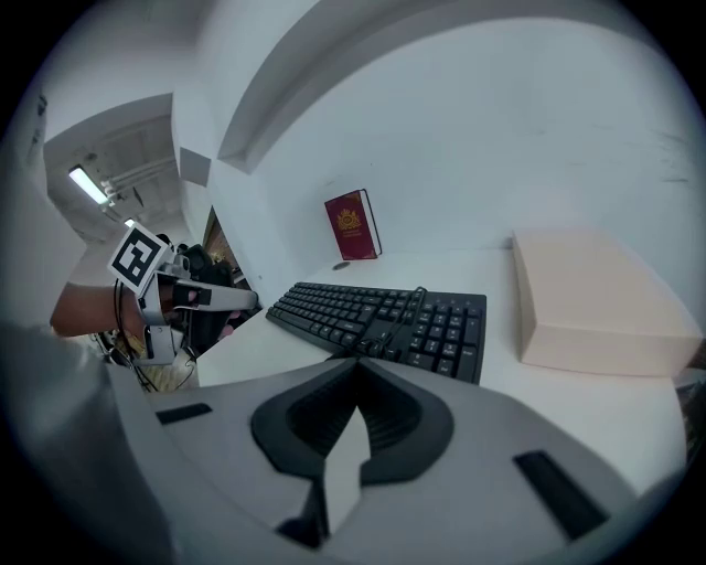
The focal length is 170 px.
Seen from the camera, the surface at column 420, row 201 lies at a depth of 15.7 in.
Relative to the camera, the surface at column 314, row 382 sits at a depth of 2.9 in.
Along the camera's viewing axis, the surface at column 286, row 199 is 27.3 in out.
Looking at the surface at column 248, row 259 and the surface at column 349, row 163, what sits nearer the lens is the surface at column 349, row 163.
